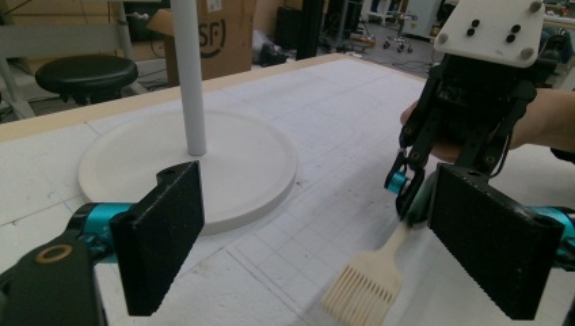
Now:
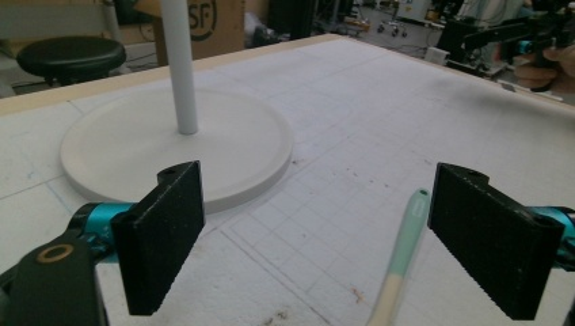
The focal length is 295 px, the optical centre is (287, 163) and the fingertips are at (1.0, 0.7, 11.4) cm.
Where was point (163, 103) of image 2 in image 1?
[174, 125]
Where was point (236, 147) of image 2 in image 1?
[243, 168]
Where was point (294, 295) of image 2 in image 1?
[296, 314]
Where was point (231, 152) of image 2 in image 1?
[237, 173]
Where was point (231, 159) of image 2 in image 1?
[237, 180]
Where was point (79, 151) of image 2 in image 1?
[95, 172]
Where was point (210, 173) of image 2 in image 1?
[218, 193]
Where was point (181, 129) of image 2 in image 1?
[190, 150]
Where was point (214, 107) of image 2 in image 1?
[222, 129]
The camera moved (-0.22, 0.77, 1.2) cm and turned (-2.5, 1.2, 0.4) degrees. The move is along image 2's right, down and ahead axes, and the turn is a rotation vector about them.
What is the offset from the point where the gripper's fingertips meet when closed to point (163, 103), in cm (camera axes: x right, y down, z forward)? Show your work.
Match in image 1: (174, 125)
Lens distortion: small
Corrected for the turn = (174, 125) rotated by (2.5, -1.2, -0.4) degrees = (166, 112)
Disparity in y = 112 - 103 = 9 px, too small to triangulate
Depth ≈ 32.3 cm
Right of the camera = (x - centre x) × depth / focal length = (163 - 287) × 32.3 / 295 = -13.6 cm
Down from the camera = (y - centre y) × depth / focal length = (103 - 163) × 32.3 / 295 = -6.6 cm
From the fingertips = (right, down, depth) - fingertips = (-13.6, -6.6, 32.3) - (1.0, 0.7, 11.4) = (-14.6, -7.3, 20.9) cm
Would closing now pinch that exact spot? no
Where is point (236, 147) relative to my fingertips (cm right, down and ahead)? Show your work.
Match in image 1: (243, 168)
Lens distortion: small
Corrected for the turn = (243, 168) rotated by (2.5, -1.2, -0.4) degrees = (237, 155)
Disparity in y = 155 - 147 = 8 px, too small to triangulate
Depth ≈ 27.5 cm
Right of the camera = (x - centre x) × depth / focal length = (236 - 287) × 27.5 / 295 = -4.8 cm
Down from the camera = (y - centre y) × depth / focal length = (147 - 163) × 27.5 / 295 = -1.5 cm
From the fingertips = (right, down, depth) - fingertips = (-4.8, -1.5, 27.5) - (1.0, 0.7, 11.4) = (-5.8, -2.2, 16.1) cm
Would closing now pinch that exact spot? no
